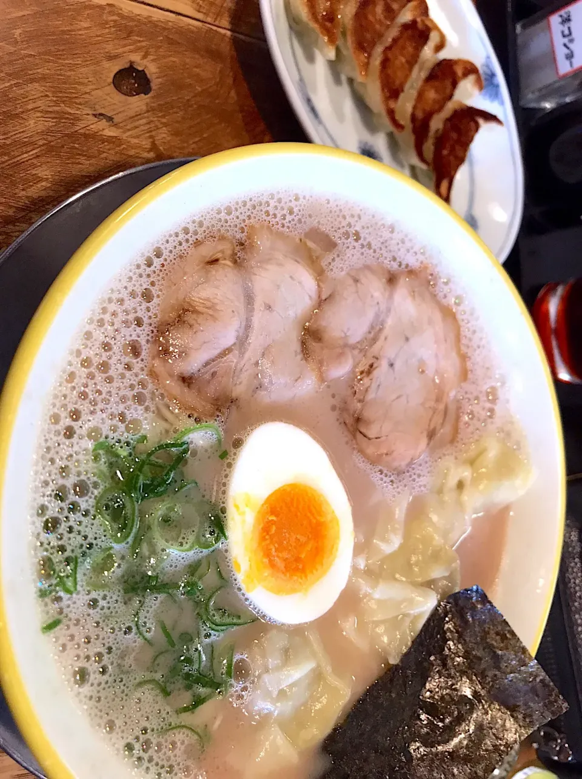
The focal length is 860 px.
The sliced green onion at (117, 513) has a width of 0.4 inches.
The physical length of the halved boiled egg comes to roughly 2.4 inches.
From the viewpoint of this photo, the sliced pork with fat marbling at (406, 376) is 10.8 inches away.
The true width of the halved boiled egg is 1.5 inches.
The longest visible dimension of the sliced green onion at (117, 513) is 0.6 inches.
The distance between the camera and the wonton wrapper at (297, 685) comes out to 10.2 inches.
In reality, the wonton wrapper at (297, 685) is 1.4 inches wide.
